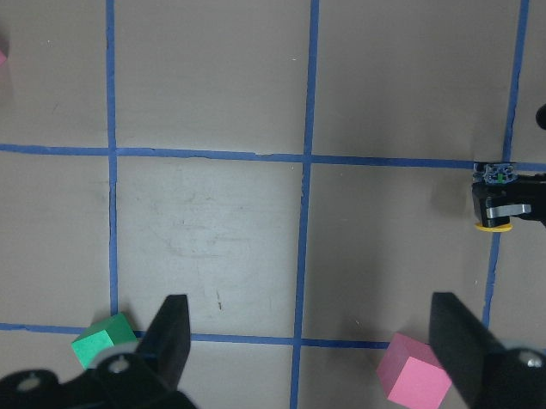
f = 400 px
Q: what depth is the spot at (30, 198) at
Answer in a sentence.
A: The depth of the spot at (30, 198) is 0.509 m.
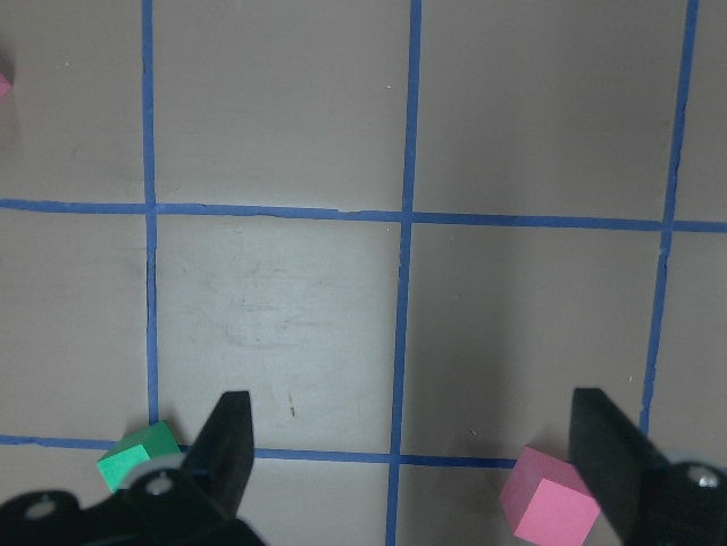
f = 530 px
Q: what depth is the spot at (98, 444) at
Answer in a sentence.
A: The depth of the spot at (98, 444) is 0.529 m.
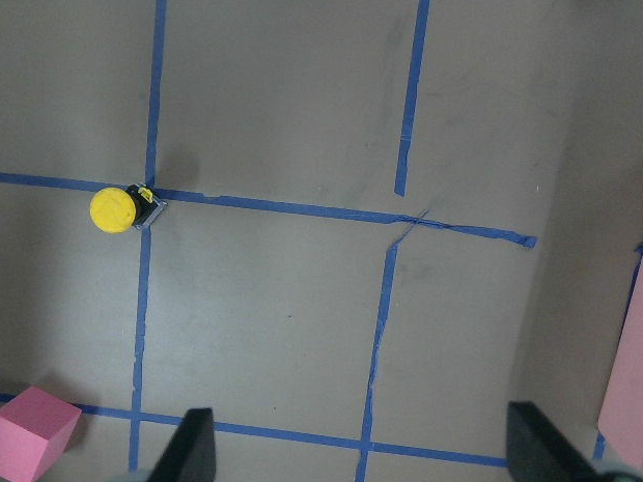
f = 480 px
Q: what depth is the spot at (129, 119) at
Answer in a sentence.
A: The depth of the spot at (129, 119) is 0.465 m.
